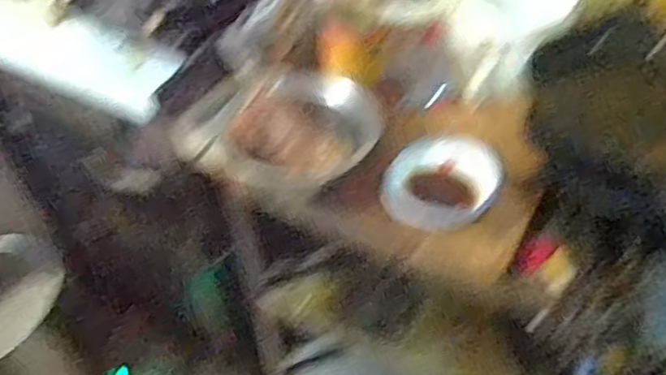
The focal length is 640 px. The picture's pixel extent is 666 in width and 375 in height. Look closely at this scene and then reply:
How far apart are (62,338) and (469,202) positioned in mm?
1038

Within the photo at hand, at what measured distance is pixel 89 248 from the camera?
5.052 ft

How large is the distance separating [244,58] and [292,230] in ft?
1.080

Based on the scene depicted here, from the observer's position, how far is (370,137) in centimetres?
100.5

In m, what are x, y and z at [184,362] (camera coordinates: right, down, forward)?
(-0.381, 0.450, 1.640)

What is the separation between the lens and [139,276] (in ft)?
5.347

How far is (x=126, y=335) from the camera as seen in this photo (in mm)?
1598

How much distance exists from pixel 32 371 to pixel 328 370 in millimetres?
684

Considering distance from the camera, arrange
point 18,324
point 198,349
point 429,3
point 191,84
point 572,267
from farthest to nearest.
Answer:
point 198,349 > point 18,324 > point 429,3 > point 191,84 > point 572,267

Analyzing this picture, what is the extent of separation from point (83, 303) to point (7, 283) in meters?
0.183

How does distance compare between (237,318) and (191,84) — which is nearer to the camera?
(191,84)

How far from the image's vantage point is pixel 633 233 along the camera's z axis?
2.903ft

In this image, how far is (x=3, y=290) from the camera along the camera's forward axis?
1397 mm

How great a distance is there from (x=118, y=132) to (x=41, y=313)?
572 millimetres

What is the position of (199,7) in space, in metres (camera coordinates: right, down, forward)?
(-0.245, -0.330, 1.170)

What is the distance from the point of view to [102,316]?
5.099 ft

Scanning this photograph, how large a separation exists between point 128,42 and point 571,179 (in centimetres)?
80.8

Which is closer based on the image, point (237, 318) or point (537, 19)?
point (537, 19)

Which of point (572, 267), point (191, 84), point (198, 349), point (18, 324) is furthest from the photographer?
point (198, 349)

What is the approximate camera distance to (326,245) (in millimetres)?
1250

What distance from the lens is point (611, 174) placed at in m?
0.895

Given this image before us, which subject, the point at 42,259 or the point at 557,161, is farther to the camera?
the point at 42,259

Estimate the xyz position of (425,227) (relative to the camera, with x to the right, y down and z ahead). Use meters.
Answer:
(0.138, 0.060, 0.953)
